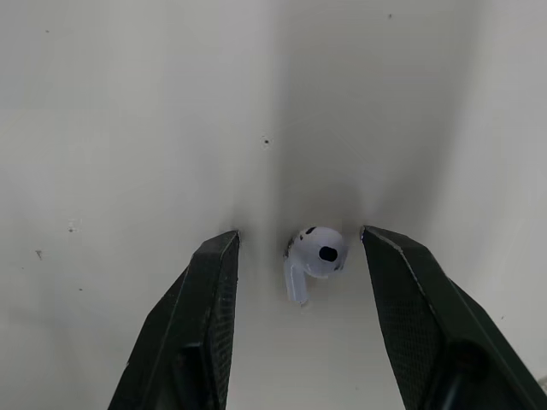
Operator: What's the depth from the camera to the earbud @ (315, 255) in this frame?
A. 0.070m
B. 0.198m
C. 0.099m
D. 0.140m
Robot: C. 0.099m
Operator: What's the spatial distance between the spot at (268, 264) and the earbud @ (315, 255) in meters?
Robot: 0.018m.
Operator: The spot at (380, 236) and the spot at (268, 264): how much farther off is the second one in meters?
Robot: 0.021m.
